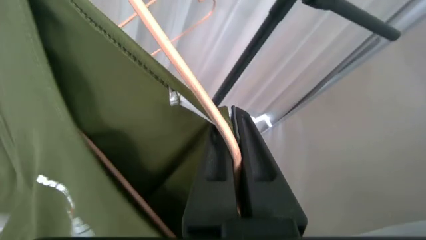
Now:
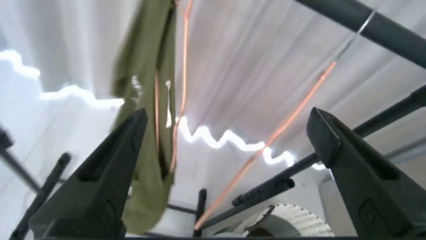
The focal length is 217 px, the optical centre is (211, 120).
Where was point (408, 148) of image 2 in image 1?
[318, 86]
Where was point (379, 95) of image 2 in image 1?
[287, 41]
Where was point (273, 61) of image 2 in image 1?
[185, 22]
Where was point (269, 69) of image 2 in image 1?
[184, 31]
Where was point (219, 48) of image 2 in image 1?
[125, 15]
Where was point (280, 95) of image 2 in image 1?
[202, 57]
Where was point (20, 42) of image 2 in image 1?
out of view
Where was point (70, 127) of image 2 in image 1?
out of view
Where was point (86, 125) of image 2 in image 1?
out of view
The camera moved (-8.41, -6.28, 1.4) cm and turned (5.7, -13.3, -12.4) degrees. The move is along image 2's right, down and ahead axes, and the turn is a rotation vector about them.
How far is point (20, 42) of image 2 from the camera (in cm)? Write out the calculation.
Same point in image 1: out of view, so can't triangulate
Depth ≈ 105.0 cm
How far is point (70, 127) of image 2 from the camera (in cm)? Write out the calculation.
Same point in image 1: out of view, so can't triangulate
Depth ≈ 111.1 cm
